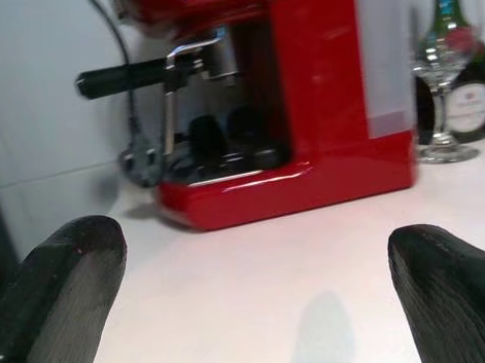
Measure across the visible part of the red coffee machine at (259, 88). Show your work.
True span ≈ 31.6 cm
Endpoints: (78, 88), (410, 88)
Apparent span = 410 − 78 = 332 px
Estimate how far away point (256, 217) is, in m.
0.375
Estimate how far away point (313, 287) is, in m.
0.246
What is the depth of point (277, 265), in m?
0.286
